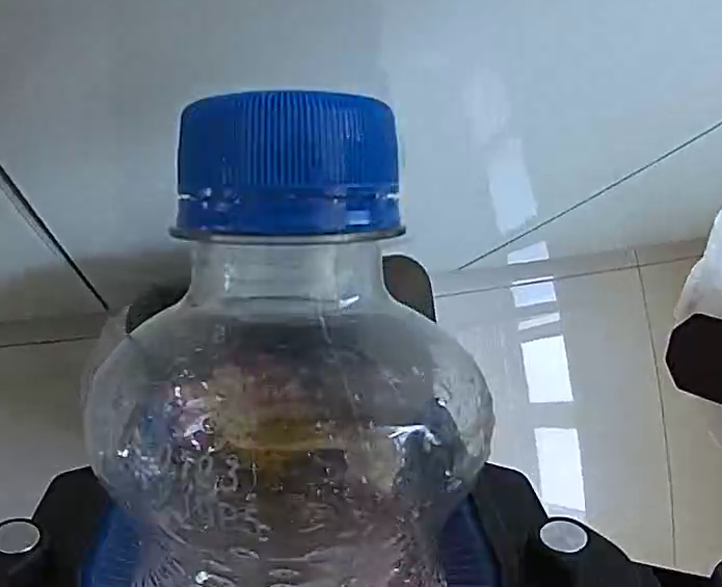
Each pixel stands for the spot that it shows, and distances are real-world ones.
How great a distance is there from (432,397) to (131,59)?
5.43 inches

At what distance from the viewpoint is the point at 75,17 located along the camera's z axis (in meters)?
0.141

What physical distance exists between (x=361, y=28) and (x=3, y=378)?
0.620m

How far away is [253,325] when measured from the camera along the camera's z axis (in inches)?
3.46

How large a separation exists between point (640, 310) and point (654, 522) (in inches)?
12.27

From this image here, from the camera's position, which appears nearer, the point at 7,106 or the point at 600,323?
the point at 7,106

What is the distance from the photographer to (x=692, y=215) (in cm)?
63.5

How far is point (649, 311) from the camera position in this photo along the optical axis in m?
0.871

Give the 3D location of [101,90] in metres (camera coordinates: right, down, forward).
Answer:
(-0.081, -0.064, 0.183)

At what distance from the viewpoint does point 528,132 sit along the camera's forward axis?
0.297 m

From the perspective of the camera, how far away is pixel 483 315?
0.789 m

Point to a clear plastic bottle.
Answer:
[292, 522]

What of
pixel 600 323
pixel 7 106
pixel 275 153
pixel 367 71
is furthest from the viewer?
pixel 600 323

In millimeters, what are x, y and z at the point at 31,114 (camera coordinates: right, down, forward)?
(-109, -59, 186)

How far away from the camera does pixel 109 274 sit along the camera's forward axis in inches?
17.64

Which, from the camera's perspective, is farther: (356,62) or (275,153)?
(356,62)

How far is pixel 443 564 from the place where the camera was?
0.094 metres

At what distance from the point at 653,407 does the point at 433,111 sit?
0.756 m
